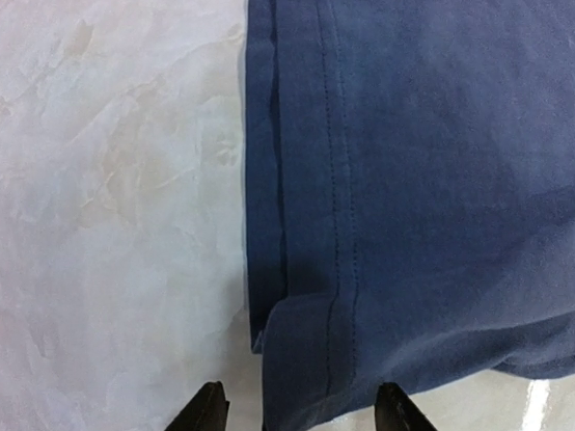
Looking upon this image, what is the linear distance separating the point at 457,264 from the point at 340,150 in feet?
0.19

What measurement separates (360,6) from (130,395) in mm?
184

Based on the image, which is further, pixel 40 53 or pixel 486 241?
pixel 40 53

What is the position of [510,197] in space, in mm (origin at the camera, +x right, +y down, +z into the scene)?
(84, -7, 115)

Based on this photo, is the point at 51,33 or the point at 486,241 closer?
the point at 486,241

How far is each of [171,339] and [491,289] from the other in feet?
0.37

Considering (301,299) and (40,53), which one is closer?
(301,299)

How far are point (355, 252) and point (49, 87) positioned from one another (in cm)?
15.4

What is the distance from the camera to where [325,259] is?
119mm

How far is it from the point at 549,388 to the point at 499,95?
0.13m

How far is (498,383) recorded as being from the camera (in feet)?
0.37

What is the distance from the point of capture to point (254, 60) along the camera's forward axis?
125mm

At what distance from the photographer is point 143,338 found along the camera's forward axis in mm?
124

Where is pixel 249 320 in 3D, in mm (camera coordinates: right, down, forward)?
(-14, 37, 122)

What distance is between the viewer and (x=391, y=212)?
11.9cm

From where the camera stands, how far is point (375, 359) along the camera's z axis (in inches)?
4.12

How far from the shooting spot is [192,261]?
12.4cm

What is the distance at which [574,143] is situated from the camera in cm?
11.4

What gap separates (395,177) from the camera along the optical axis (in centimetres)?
11.9

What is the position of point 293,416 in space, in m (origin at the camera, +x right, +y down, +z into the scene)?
(0.001, 0.062, 0.096)

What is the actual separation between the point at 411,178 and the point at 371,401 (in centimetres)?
8.2
